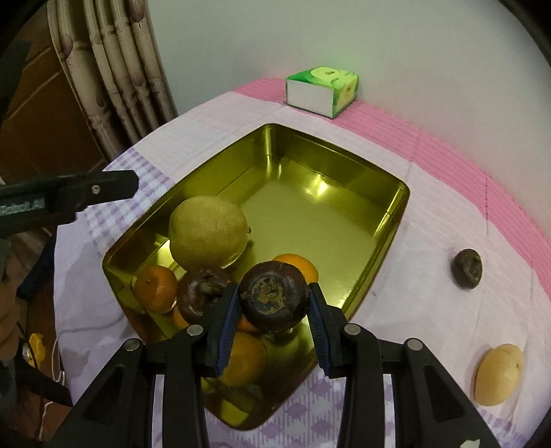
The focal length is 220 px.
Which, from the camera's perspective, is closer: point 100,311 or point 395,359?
point 395,359

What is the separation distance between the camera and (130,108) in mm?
703

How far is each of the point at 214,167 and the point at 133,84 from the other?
0.919m

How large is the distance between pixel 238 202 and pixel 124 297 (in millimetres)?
143

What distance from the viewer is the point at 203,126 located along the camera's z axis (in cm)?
32.1

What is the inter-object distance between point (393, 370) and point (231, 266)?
0.487 ft

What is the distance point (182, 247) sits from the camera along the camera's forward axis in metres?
0.138

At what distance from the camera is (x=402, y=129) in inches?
12.31

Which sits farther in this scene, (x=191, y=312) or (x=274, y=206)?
(x=274, y=206)

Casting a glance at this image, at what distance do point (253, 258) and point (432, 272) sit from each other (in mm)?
175

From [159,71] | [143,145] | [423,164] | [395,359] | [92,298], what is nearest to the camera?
[395,359]

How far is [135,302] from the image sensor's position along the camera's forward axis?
0.146 m

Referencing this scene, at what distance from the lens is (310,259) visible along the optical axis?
0.183 m

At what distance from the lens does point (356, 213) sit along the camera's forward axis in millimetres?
208

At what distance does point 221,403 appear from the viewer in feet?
0.378

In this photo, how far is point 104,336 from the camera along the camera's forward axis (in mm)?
139

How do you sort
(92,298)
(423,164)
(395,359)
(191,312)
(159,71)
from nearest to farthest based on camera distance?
(395,359) < (191,312) < (92,298) < (423,164) < (159,71)

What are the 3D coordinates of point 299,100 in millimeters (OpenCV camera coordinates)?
(41, -215, 331)

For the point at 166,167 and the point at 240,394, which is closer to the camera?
the point at 240,394

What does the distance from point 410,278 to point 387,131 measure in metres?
0.256

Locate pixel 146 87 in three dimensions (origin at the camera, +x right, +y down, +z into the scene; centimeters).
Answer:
(-58.4, -63.5, 71.2)

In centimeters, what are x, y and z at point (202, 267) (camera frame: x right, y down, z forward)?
(-4.8, 2.8, 13.3)

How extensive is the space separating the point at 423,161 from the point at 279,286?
0.303m
